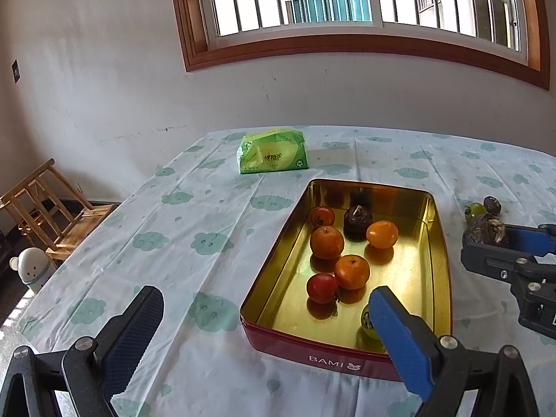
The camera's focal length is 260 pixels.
### What's the physical length of the green tissue pack in inches?
5.2

### Estimate how far from the lens the green tomato at (x=476, y=209) is. Give it in inches.
11.1

### Depth-wise, the green tissue pack or the dark wrinkled fruit at (x=357, y=217): which comes first?
dark wrinkled fruit

### Before the grasp: does the green tissue pack fit within a 2 inches grip aperture? Answer yes or no.
No.

